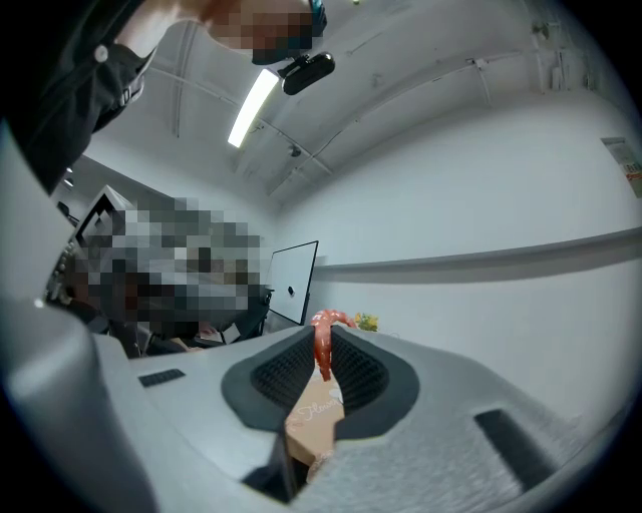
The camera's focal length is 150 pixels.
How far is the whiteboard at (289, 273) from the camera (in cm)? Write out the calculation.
Physical size ≈ 78.3 cm
Endpoints: (282, 315), (295, 247)
Size in the image = √((295 - 282)² + (315 - 247)²) = 69 px
Depth = focal length × physical size / size in the image = 150 × 78.3 / 69 = 170.2 cm
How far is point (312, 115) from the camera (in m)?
1.373
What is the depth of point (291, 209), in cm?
252.9
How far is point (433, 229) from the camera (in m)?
0.840
